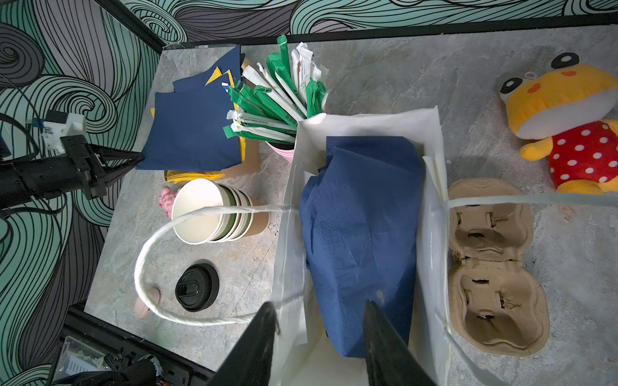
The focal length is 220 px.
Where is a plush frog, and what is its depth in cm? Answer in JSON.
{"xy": [558, 105], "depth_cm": 30.0}
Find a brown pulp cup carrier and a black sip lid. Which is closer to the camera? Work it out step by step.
Brown pulp cup carrier: pixel (496, 296), depth ≈ 31.8 cm
Black sip lid: pixel (198, 283), depth ≈ 45.1 cm
Compare the depths: 31.8 < 45.1
Closer to the camera: brown pulp cup carrier
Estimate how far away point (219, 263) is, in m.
0.48
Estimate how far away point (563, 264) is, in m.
0.33
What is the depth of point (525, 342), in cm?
27.5
